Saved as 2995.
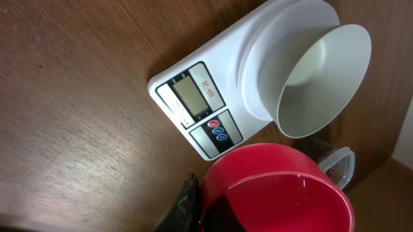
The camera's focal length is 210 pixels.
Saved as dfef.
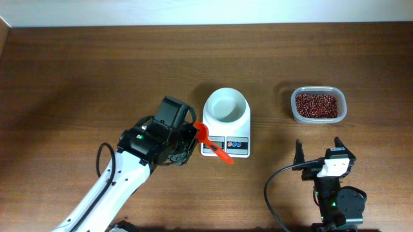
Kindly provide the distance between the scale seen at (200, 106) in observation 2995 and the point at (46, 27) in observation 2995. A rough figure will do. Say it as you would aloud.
Six inches.

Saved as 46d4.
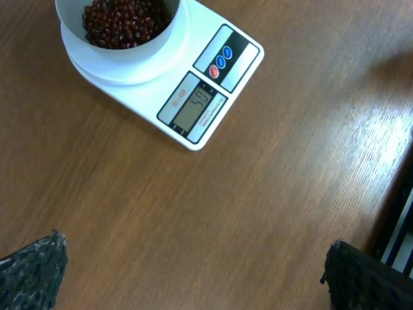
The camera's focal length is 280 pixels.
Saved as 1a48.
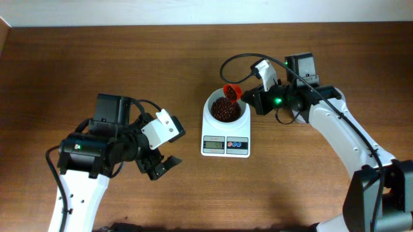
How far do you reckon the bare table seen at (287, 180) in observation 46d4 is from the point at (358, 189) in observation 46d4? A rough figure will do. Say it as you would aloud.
Three inches.

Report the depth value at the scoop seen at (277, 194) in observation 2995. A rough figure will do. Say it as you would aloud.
Four inches.

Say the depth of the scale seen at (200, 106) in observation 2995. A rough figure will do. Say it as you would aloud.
Nine inches.

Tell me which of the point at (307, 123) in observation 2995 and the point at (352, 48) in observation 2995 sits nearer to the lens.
The point at (352, 48) in observation 2995.

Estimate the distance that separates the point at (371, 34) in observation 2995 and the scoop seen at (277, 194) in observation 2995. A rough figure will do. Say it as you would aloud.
Fifteen inches.

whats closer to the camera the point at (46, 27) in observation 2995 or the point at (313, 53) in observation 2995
The point at (46, 27) in observation 2995.

